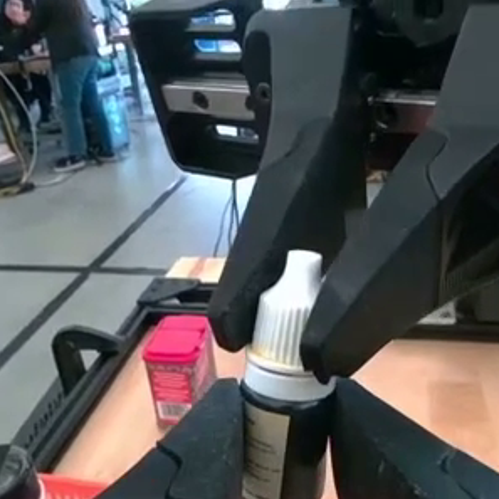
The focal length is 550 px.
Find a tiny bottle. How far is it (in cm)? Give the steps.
Location: (286, 397)
Edges: (242, 382), (333, 382)
Size in pixels = 333 - 242 = 91 px
Actual size: about 1.6 cm
Depth = focal length * actual size / size in pixels = 550 * 1.6 / 91 = 9.7 cm
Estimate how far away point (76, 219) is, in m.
3.368
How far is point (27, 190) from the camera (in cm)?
394.9
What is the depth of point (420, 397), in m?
0.478
